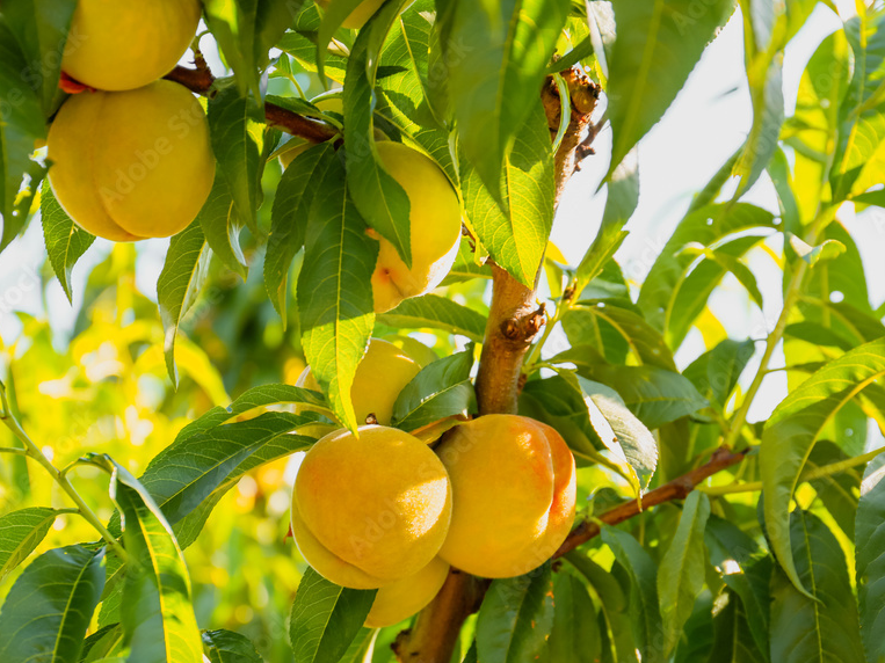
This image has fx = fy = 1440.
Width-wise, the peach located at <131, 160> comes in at 6.7 cm.
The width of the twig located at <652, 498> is 0.8 cm.
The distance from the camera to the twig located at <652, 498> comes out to 77.4 cm.
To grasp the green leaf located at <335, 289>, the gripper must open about 3.0 cm.
